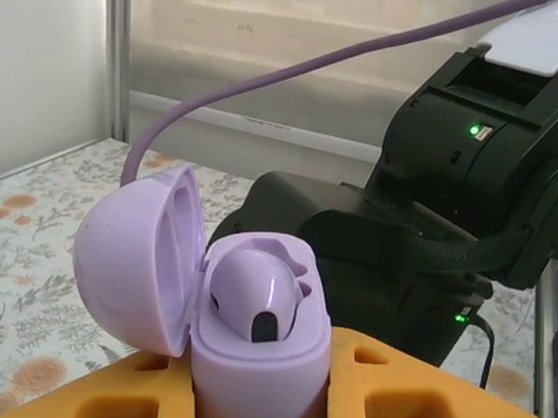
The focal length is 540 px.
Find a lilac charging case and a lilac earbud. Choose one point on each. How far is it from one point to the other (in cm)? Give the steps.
Lilac charging case: pixel (153, 289), depth ≈ 7.0 cm
Lilac earbud: pixel (253, 289), depth ≈ 7.2 cm
Difference in the image plane ≈ 1.3 cm
Depth difference = 7.2 − 7.0 = 0.2 cm
Distance = √(difference in the image plane² + depth difference²) = √(1.3² + 0.2²) = 1.3 cm
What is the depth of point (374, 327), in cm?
20.2
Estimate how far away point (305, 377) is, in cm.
6.9
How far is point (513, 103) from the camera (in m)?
0.224
